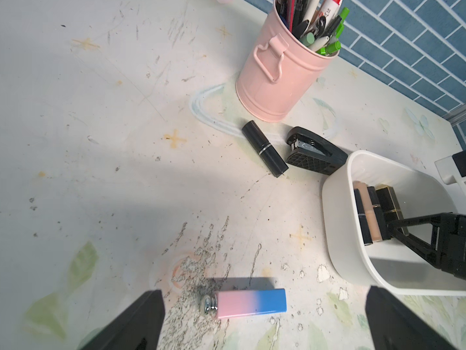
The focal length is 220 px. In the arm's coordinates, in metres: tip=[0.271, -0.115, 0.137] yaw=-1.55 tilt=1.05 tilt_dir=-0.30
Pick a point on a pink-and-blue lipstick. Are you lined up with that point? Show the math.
Pink-and-blue lipstick: at (233, 303)
Going straight down, the gripper lands at: (193, 295)
Gap right in the image ≈ 0.032 m
Gap up in the image ≈ -0.007 m
Image right, in the arm's axes = (cos(yaw), sin(yaw)) = (cos(-1.55), sin(-1.55)) = (0.021, -1.000)
Image up, in the arm's axes = (-sin(yaw), cos(yaw)) = (1.000, 0.021)
Move = gap right × image right + gap up × image up = 0.032 × (0.021, -1.000) + (-0.007) × (1.000, 0.021) = (-0.006, -0.032) m
New position = tip + move = (0.271, -0.115) + (-0.006, -0.032) = (0.265, -0.147) m
Length of the move = √((-0.006)² + (-0.032)²) = 0.033 m
Lined up (within 0.02 m)? 0.033 ≥ 0.02, so no
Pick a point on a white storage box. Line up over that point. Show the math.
White storage box: at (384, 263)
Going straight down, the gripper lands at: (193, 295)
Gap right in the image ≈ 0.271 m
Gap up in the image ≈ 0.037 m
Image right, in the arm's axes = (cos(yaw), sin(yaw)) = (cos(-1.55), sin(-1.55)) = (0.021, -1.000)
Image up, in the arm's axes = (-sin(yaw), cos(yaw)) = (1.000, 0.021)
Move = gap right × image right + gap up × image up = 0.271 × (0.021, -1.000) + 0.037 × (1.000, 0.021) = (0.043, -0.270) m
New position = tip + move = (0.271, -0.115) + (0.043, -0.270) = (0.314, -0.385) m
Length of the move = √(0.043² + (-0.270)²) = 0.273 m
Already lined up (within 0.02 m)? 0.273 ≥ 0.02, so no
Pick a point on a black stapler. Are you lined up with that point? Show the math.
Black stapler: at (315, 155)
Going straight down, the gripper lands at: (193, 295)
Gap right in the image ≈ 0.134 m
Gap up in the image ≈ 0.157 m
Image right, in the arm's axes = (cos(yaw), sin(yaw)) = (cos(-1.55), sin(-1.55)) = (0.021, -1.000)
Image up, in the arm's axes = (-sin(yaw), cos(yaw)) = (1.000, 0.021)
Move = gap right × image right + gap up × image up = 0.134 × (0.021, -1.000) + 0.157 × (1.000, 0.021) = (0.160, -0.131) m
New position = tip + move = (0.271, -0.115) + (0.160, -0.131) = (0.431, -0.246) m
Length of the move = √(0.160² + (-0.131)²) = 0.207 m
Lined up (within 0.02 m)? 0.207 ≥ 0.02, so no
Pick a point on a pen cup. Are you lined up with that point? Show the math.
Pen cup: at (283, 67)
Going straight down, the gripper lands at: (193, 295)
Gap right in the image ≈ 0.048 m
Gap up in the image ≈ 0.212 m
Image right, in the arm's axes = (cos(yaw), sin(yaw)) = (cos(-1.55), sin(-1.55)) = (0.021, -1.000)
Image up, in the arm's axes = (-sin(yaw), cos(yaw)) = (1.000, 0.021)
Move = gap right × image right + gap up × image up = 0.048 × (0.021, -1.000) + 0.212 × (1.000, 0.021) = (0.213, -0.044) m
New position = tip + move = (0.271, -0.115) + (0.213, -0.044) = (0.484, -0.159) m
Length of the move = √(0.213² + (-0.044)²) = 0.217 m
Lined up (within 0.02 m)? 0.217 ≥ 0.02, so no
